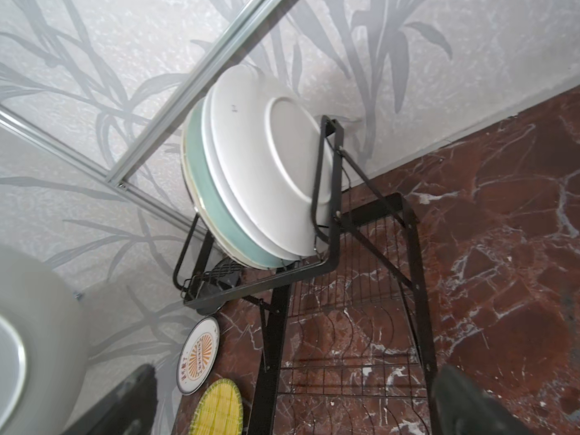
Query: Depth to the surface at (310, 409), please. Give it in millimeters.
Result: 469 mm
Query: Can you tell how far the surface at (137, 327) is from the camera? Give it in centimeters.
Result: 79.0 cm
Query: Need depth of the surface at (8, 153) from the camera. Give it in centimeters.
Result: 69.1 cm
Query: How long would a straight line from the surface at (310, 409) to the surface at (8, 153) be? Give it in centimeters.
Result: 87.9 cm
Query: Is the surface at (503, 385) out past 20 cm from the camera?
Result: Yep
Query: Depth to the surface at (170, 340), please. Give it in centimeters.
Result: 84.3 cm
